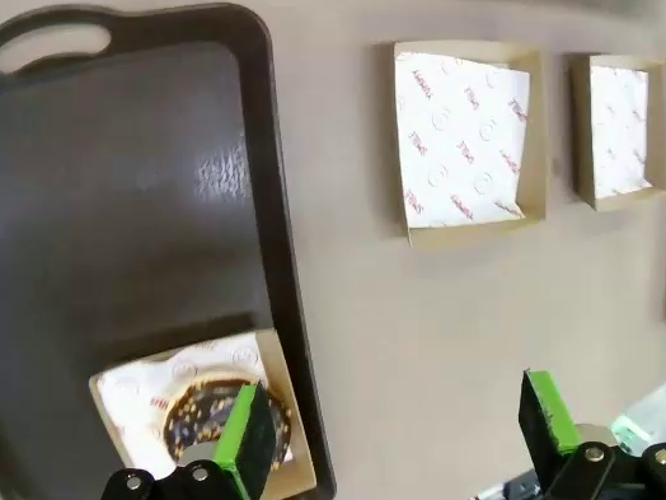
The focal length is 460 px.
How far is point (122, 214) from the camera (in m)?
0.256
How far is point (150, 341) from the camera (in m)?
0.279
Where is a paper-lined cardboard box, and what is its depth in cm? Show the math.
Location: (523, 59)
Edges: (466, 41), (478, 237)
Apparent size = √((478 − 466)² + (237 − 41)²) = 196 px
Physical size ≈ 15.3 cm
Depth = focal length × physical size / apparent size = 460 × 15.3 / 196 = 35.9 cm
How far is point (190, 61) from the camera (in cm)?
25.4
